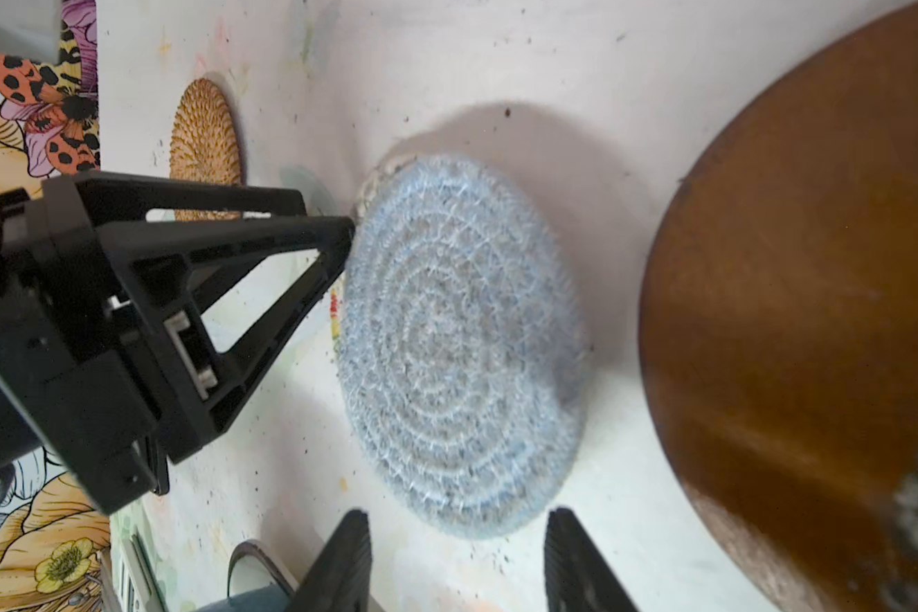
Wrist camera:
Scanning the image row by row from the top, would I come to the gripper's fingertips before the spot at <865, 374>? no
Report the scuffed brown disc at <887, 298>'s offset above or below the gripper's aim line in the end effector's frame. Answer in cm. up 4.9 cm
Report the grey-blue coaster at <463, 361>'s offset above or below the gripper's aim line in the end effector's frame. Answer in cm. up 0.3 cm
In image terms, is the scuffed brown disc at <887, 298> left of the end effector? no
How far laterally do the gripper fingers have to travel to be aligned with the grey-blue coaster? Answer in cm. right 0.4 cm
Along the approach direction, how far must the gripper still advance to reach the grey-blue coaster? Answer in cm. approximately 4.9 cm
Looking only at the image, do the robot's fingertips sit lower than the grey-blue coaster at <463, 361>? yes
